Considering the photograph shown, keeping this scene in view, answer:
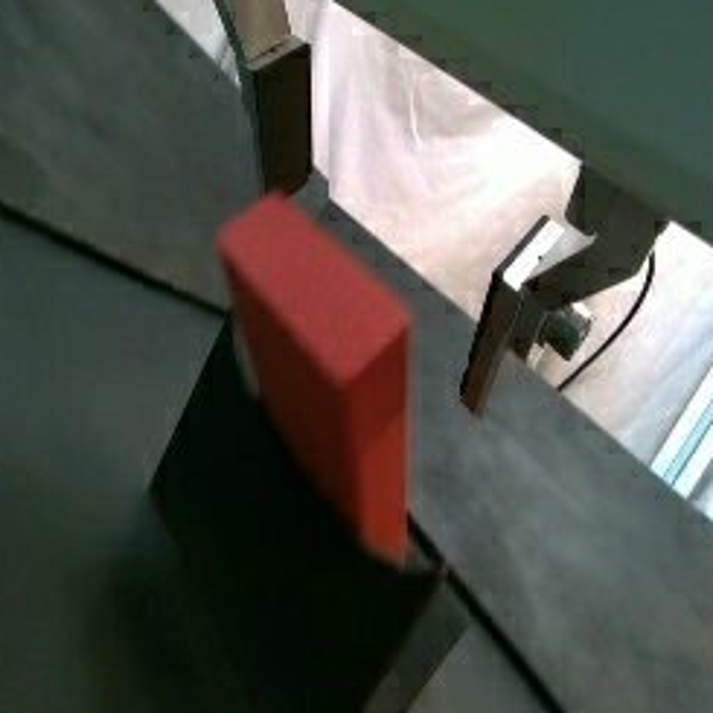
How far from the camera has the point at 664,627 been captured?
33.6 cm

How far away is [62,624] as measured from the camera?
0.436 ft

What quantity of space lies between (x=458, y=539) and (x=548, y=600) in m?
0.072

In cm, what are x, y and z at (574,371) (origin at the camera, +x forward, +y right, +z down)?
(55.0, 26.1, 1.3)

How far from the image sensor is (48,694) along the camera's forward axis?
0.385ft

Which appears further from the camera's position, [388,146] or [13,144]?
[388,146]

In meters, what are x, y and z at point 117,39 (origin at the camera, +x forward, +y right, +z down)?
(0.383, -0.205, -0.204)

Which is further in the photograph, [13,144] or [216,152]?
[216,152]

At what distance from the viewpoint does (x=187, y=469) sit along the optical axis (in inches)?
7.63

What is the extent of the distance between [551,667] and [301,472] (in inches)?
10.03

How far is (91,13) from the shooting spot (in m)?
0.366

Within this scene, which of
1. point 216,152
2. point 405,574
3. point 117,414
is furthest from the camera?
point 216,152

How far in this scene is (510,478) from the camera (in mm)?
401

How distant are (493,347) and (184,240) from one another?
375 millimetres

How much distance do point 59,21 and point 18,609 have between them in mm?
353

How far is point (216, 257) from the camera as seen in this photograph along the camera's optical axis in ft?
1.496

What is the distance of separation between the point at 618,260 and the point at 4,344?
0.247 metres

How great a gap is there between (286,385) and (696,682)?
350 mm

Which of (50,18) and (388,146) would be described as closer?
(50,18)

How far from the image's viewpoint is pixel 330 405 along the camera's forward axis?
118mm

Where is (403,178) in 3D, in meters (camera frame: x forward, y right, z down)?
(0.740, 0.075, -0.215)

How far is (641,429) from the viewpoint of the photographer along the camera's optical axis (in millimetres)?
504

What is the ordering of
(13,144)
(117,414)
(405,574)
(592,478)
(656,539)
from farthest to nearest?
(592,478)
(656,539)
(13,144)
(117,414)
(405,574)
